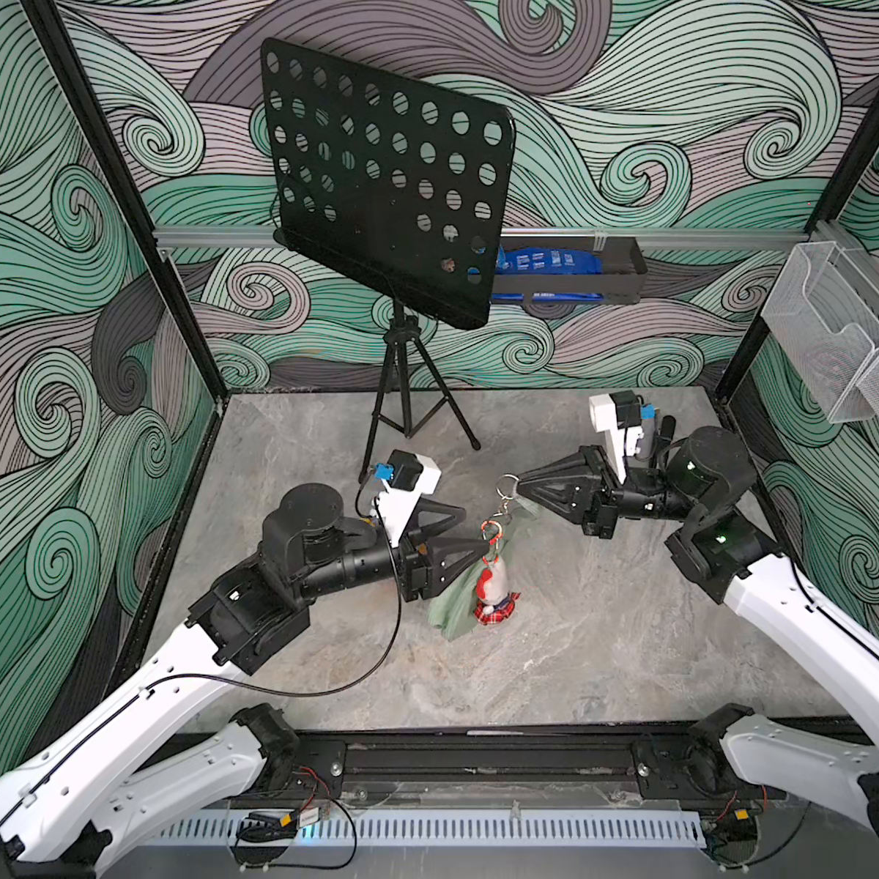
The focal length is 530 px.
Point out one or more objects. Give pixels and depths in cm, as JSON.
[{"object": "white perforated cable duct", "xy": [655, 826], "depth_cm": 70.9}, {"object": "black perforated music stand", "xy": [403, 186], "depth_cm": 68.2}, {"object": "black base rail", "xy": [587, 765], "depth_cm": 75.9}, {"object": "blue snack package", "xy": [525, 260], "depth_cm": 93.8}, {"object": "black stapler", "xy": [664, 435], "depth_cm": 110.3}]
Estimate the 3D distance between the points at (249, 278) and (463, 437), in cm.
53.7
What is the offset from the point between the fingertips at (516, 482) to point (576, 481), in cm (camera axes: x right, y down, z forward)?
6.1, -0.3, -2.7
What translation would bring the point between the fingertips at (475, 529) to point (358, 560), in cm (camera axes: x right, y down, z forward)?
-12.1, 1.8, -7.2
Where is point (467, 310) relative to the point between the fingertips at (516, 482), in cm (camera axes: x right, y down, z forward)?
-5.0, -22.6, 14.4
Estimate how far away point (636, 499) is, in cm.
56.0
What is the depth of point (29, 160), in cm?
71.6
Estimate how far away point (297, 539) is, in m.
0.459
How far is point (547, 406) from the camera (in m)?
1.216
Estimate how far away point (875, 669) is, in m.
0.433
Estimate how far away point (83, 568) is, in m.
0.820
